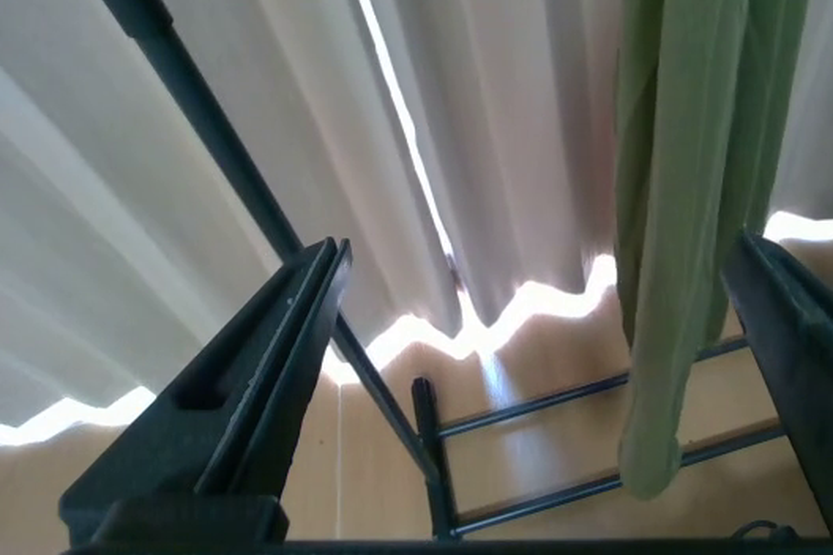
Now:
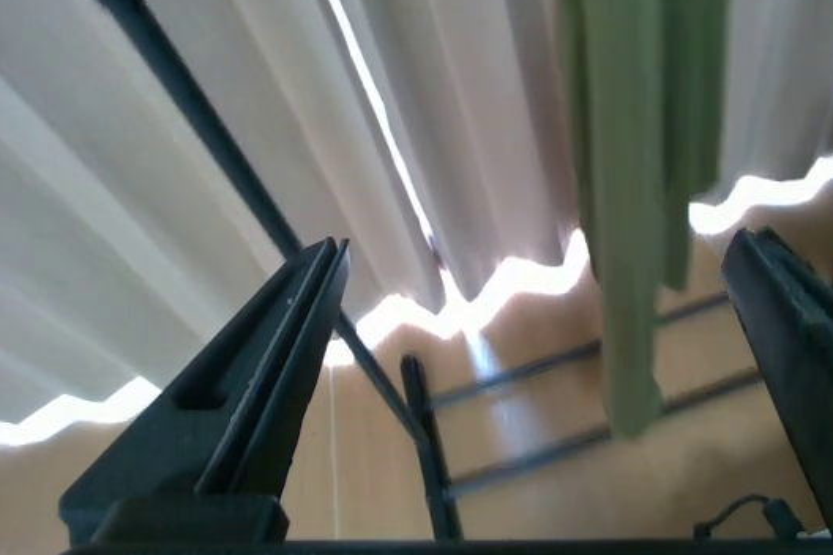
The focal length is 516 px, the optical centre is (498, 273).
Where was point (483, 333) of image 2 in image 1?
[498, 355]
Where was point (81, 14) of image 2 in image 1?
[102, 19]
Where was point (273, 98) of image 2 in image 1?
[298, 112]
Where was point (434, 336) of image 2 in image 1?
[448, 357]
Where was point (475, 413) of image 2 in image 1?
[487, 444]
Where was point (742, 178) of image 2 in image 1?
[776, 214]
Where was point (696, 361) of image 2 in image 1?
[720, 403]
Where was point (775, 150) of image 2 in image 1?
[811, 188]
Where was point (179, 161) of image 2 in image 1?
[195, 172]
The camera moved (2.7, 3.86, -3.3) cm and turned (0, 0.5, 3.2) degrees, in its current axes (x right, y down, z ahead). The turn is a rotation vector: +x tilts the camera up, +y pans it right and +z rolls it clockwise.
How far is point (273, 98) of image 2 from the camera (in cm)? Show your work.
Match in image 1: (298, 112)
Lens distortion: small
Without the rotation = (298, 112) rotated by (0, -0.5, -3.2) degrees = (284, 123)
Parallax in y = 123 − 98 = 25 px
Pixels from centre = 123 − 273 = -150 px
Depth = (focal length × move down − pixels from centre × move ahead) ÷ parallax = (516 × 3.86 − (-150) × (-3.3)) ÷ 25 = (1991.76 − 495) ÷ 25 = 1496.76 ÷ 25 = 59.9 cm
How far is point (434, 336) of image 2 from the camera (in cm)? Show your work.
Match in image 1: (448, 357)
Lens distortion: small
Without the rotation = (448, 357) rotated by (0, -0.5, -3.2) degrees = (448, 360)
Parallax in y = 360 − 336 = 24 px
Pixels from centre = 360 − 273 = 87 px
Depth = (focal length × move down − pixels from centre × move ahead) ÷ parallax = (516 × 3.86 − 87 × (-3.3)) ÷ 24 = (1991.76 − (-287.1)) ÷ 24 = 2278.86 ÷ 24 = 95.0 cm
